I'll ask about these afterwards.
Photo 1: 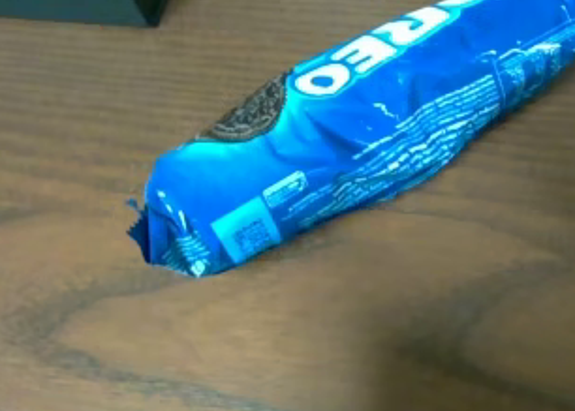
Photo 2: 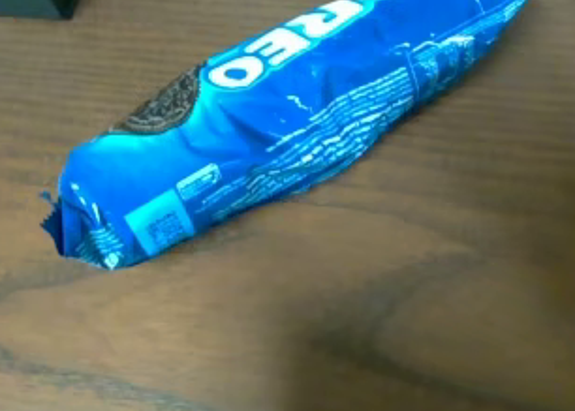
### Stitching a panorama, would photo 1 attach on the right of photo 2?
No.

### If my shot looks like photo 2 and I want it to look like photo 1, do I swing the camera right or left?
Left.

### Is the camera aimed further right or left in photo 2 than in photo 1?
Right.

